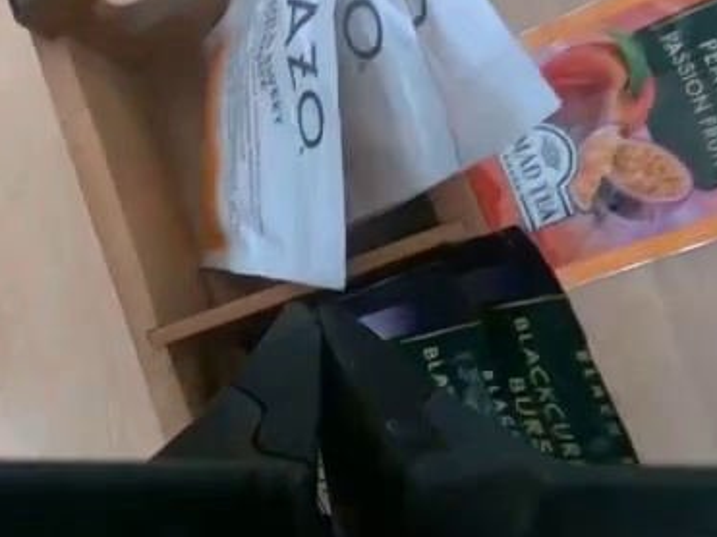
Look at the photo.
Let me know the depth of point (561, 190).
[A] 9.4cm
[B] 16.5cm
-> B
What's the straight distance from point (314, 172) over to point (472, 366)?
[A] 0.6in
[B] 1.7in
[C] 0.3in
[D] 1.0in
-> B
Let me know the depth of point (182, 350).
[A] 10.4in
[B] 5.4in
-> B
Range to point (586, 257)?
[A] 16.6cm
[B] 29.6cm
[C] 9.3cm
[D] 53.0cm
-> A
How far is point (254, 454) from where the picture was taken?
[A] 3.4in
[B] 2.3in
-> B
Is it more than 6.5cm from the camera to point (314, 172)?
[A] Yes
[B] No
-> A
